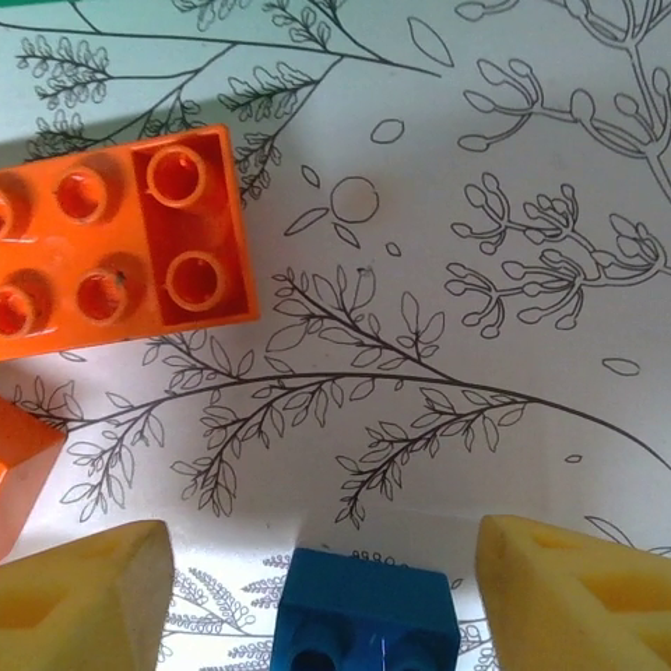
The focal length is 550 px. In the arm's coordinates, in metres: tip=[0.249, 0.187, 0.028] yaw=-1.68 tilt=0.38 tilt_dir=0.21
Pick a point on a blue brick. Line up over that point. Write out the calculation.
Blue brick: pixel (368, 615)
Going straight down, the gripper lands at: (335, 504)
Offset right in the picture ≈ 0.007 m
Offset up in the picture ≈ -0.013 m
Picture right, in the arm's axes = (cos(yaw), sin(yaw)) = (cos(-1.68), sin(-1.68)) = (-0.109, -0.994)
Picture up, in the arm's axes = (-sin(yaw), cos(yaw)) = (0.994, -0.109)
Move = offset right · picture right + offset up · picture up = 0.007 · (-0.109, -0.994) + (-0.013) · (0.994, -0.109) = (-0.014, -0.006) m
Goal = tip + move = (0.249, 0.187) + (-0.014, -0.006) = (0.235, 0.181) m
Distance to move = √((-0.014)² + (-0.006)²) = 0.015 m
Lined up before the move (within 0.02 m)? 0.015 < 0.02, so yes
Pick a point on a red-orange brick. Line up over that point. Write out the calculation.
Red-orange brick: pixel (63, 259)
Going straight down, the gripper lands at: (335, 504)
Offset right in the picture ≈ -0.042 m
Offset up in the picture ≈ 0.049 m
Picture right, in the arm's axes = (cos(yaw), sin(yaw)) = (cos(-1.68), sin(-1.68)) = (-0.109, -0.994)
Picture up, in the arm's axes = (-sin(yaw), cos(yaw)) = (0.994, -0.109)
Move = offset right · picture right + offset up · picture up = -0.042 · (-0.109, -0.994) + 0.049 · (0.994, -0.109) = (0.053, 0.036) m
Goal = tip + move = (0.249, 0.187) + (0.053, 0.036) = (0.302, 0.223) m
Distance to move = √(0.053² + 0.036²) = 0.064 m
Lined up before the move (within 0.02 m)? 0.064 ≥ 0.02, so no
